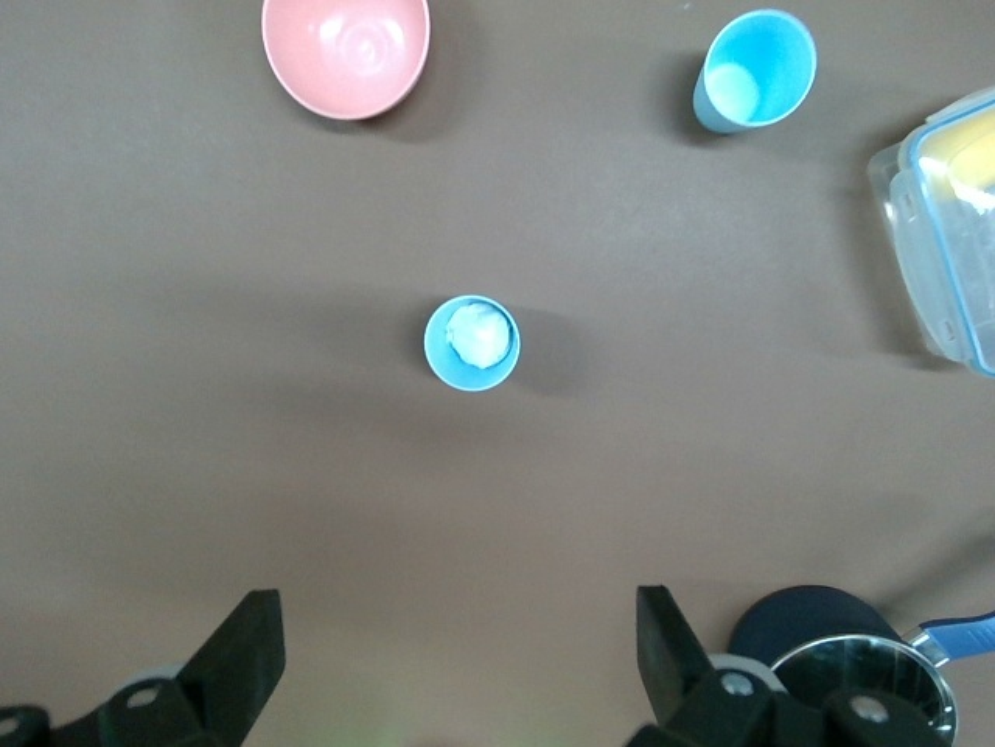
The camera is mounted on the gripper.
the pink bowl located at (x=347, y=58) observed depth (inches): 20.5
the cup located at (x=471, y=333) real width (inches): 3.4
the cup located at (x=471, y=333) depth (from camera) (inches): 22.3
